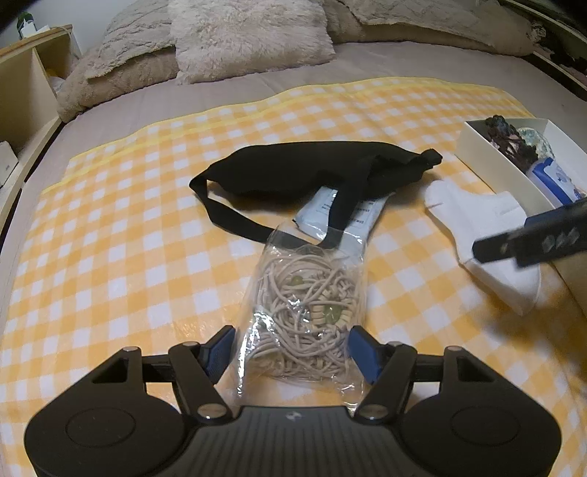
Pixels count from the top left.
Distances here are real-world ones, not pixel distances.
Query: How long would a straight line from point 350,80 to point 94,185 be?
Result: 46.6 centimetres
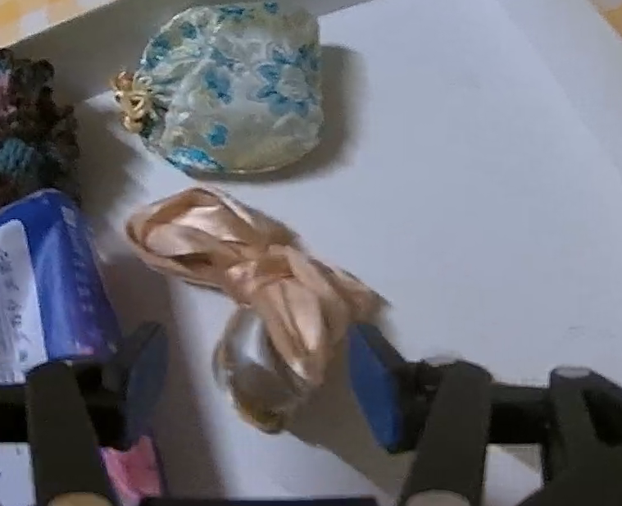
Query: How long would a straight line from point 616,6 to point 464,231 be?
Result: 16.4 centimetres
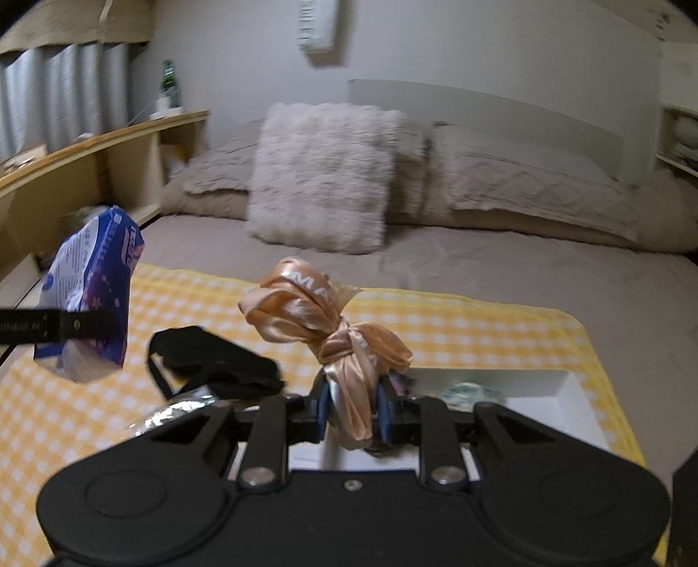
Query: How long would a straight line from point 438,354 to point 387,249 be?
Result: 35.2 centimetres
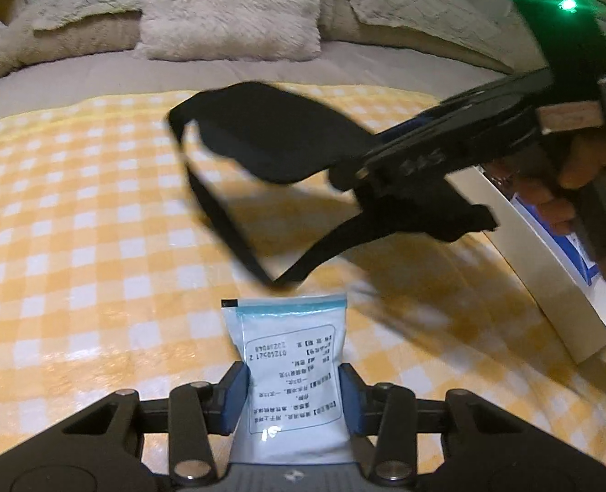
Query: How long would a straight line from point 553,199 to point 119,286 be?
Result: 27.2 centimetres
